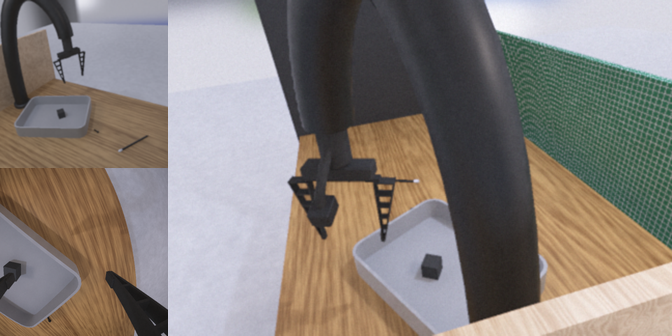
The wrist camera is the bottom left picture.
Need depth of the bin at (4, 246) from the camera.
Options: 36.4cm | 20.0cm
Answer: 20.0cm
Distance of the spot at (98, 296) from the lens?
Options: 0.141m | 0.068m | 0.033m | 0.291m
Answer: 0.291m
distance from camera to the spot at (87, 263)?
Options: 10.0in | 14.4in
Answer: 10.0in
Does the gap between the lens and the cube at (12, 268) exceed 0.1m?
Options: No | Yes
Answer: Yes
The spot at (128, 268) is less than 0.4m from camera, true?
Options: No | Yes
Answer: Yes
